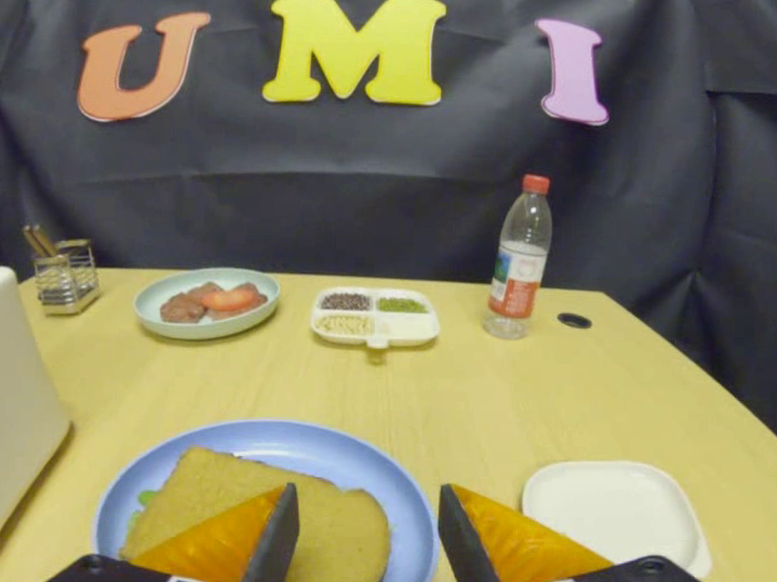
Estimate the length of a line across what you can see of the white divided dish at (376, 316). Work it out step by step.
Physical size ≈ 16.8 cm
Opposite edges: (310, 315), (439, 321)
Apparent size = √((439 − 310)² + (321 − 315)²) = 129 px
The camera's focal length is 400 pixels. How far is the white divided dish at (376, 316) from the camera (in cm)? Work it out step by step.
Distance from the camera = focal length × physical size / apparent size = 400 × 16.8 / 129 = 52.1 cm
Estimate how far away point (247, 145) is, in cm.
69.4
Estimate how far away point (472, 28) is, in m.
0.617
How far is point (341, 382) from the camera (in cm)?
40.0
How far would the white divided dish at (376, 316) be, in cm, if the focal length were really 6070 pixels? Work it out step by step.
Distance from the camera = focal length × physical size / apparent size = 6070 × 16.8 / 129 = 790.5 cm
